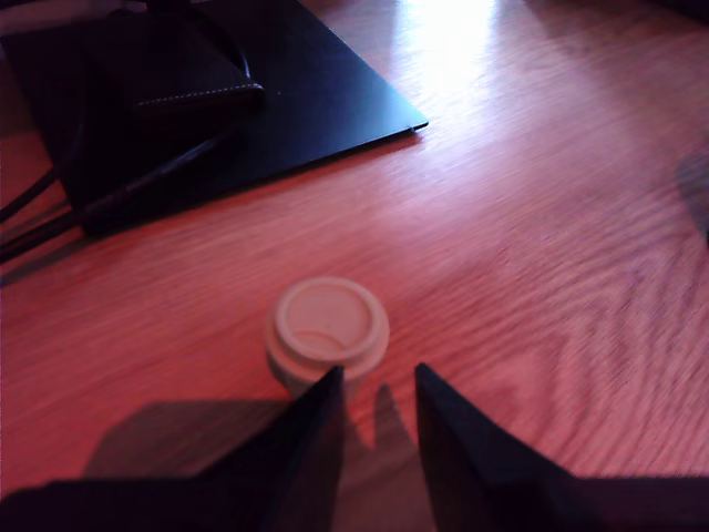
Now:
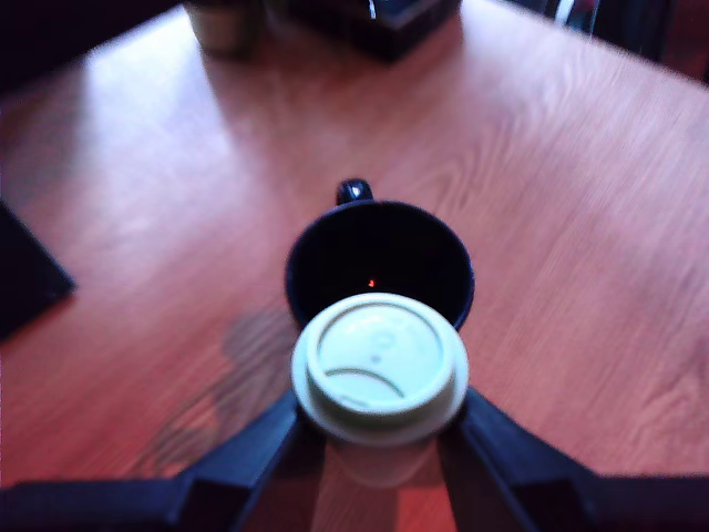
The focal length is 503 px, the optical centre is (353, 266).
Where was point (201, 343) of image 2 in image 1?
[577, 205]
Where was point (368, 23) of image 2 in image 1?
out of view
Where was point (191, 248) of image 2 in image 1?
[542, 124]
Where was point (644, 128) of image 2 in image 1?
out of view
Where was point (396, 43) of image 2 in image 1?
out of view
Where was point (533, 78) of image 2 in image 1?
out of view
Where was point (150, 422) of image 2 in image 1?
[537, 264]
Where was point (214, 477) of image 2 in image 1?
on the gripper
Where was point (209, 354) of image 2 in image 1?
[591, 217]
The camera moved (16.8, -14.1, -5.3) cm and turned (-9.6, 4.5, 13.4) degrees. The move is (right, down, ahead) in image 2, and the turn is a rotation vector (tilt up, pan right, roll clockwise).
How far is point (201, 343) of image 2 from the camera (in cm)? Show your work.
Match in image 1: (577, 205)
Lens distortion: small
Without the rotation = (577, 205) rotated by (9.6, -4.5, -13.4) degrees = (510, 74)
Shift in x = 510 - 201 = 309 px
Pixels from centre = 510 - 353 = 157 px
Depth = (focal length * move right - pixels from centre * move ahead) / shift = (503 * 16.8 - 157 * (-5.3)) / 309 = (8450.4 - (-832.1)) / 309 = 9282.5 / 309 = 30.0 cm
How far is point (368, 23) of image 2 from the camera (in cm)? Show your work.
Match in image 1: out of view, so can't triangulate
Estimated depth ~ 42.3 cm
